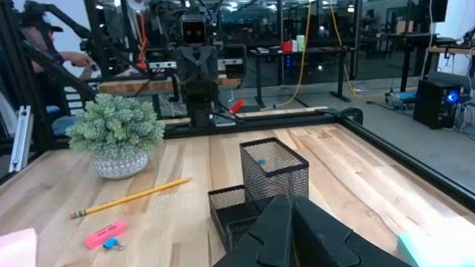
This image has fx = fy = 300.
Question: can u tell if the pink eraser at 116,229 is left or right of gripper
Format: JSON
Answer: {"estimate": "left"}

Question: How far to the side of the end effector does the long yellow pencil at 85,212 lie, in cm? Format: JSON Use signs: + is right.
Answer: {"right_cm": -28.0}

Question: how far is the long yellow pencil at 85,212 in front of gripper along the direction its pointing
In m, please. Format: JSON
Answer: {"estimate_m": 0.277}

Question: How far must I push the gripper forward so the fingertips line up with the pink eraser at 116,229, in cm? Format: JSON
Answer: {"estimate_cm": 23.2}

